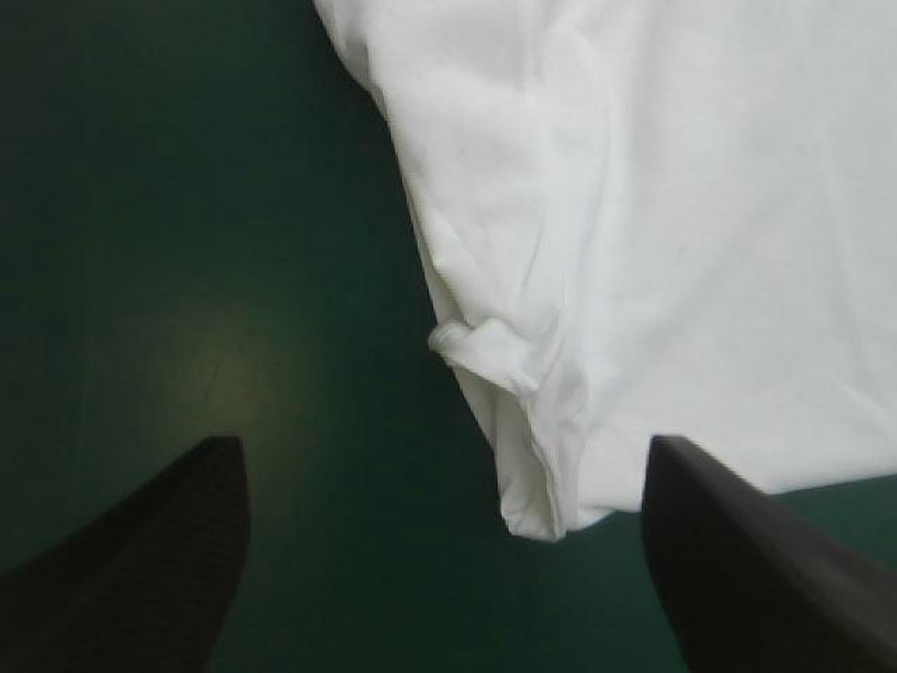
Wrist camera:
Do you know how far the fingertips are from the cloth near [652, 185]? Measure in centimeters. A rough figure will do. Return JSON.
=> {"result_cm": 18}
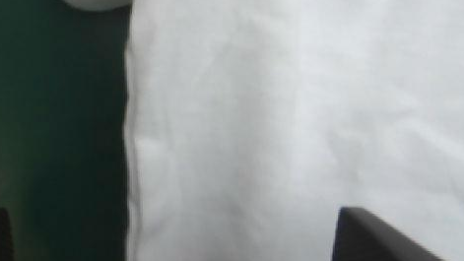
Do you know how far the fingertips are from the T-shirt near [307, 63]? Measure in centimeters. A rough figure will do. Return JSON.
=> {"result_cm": 6}
